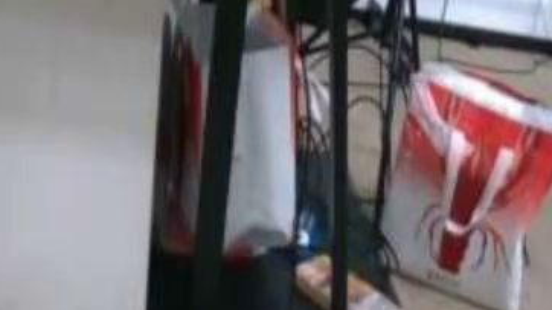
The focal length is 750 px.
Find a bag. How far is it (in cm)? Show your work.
Location: (479, 150)
Opposite edges: (394, 165), (536, 209)
Size in the image = sqrt((536 - 394)^2 + (209 - 165)^2) = 149 px
True size: about 26.3 cm
Distance = focal length * true size / size in the image = 750 * 26.3 / 149 = 132.4 cm
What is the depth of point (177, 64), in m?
1.143
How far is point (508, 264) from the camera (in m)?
1.394
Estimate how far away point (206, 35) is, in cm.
114.4
